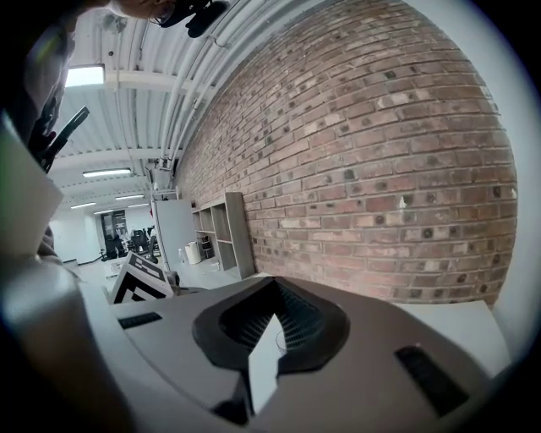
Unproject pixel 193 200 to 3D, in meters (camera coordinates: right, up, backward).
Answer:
(-1.229, 0.254, -1.807)

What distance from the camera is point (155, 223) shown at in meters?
1.329

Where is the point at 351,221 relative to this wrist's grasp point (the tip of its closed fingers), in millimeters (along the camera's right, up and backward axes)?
(306, 34, -338)

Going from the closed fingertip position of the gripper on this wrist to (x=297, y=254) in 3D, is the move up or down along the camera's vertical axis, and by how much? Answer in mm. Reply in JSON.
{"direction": "down", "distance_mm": 138}

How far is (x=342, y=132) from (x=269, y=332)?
81.0cm

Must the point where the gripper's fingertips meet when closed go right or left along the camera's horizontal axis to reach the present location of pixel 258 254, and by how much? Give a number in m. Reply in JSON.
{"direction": "left", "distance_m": 0.095}

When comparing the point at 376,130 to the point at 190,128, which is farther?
the point at 190,128

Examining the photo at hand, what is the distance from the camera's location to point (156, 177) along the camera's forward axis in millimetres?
2871

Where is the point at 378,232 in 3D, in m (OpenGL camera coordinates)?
(0.376, -0.057, -0.381)

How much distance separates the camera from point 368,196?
388 millimetres

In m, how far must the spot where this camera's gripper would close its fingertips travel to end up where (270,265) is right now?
0.741

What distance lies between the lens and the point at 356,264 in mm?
448

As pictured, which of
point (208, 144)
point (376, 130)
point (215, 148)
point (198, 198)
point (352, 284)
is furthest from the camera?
point (198, 198)

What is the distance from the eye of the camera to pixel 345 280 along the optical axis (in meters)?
0.485

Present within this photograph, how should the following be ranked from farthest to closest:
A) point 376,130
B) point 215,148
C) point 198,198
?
1. point 198,198
2. point 215,148
3. point 376,130

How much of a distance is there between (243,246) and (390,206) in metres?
0.827

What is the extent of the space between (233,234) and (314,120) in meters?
0.770

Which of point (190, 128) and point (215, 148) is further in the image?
point (190, 128)

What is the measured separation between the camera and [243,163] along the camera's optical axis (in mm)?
827

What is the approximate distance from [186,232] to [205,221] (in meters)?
0.730

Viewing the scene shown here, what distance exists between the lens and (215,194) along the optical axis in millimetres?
1196

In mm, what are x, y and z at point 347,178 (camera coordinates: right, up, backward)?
(276, 143, -429)

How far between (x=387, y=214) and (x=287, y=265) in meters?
0.543

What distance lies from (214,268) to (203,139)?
147.9 cm

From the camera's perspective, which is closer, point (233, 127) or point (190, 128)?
point (233, 127)

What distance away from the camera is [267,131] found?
643 millimetres

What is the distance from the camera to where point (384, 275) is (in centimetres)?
37.3
